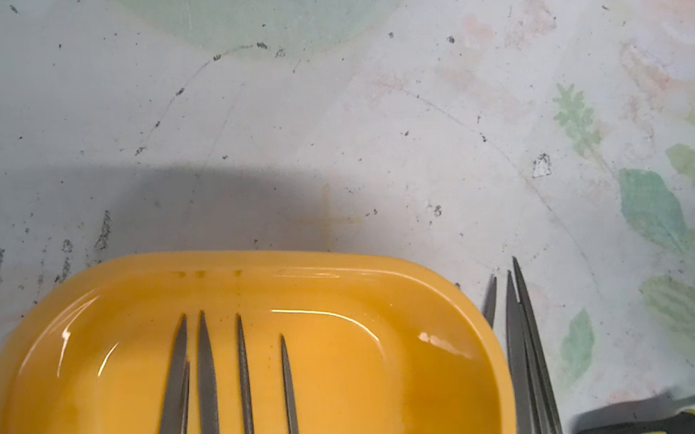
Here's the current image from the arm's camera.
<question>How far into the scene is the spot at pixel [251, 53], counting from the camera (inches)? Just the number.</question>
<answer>8.6</answer>
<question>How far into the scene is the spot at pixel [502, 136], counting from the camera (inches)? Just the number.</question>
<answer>9.8</answer>
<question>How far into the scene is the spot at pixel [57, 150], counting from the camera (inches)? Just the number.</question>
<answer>7.4</answer>
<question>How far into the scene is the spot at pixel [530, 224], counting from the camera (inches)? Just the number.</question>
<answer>9.7</answer>
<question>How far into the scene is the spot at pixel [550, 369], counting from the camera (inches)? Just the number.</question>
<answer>9.4</answer>
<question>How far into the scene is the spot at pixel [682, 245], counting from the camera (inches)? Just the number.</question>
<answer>10.7</answer>
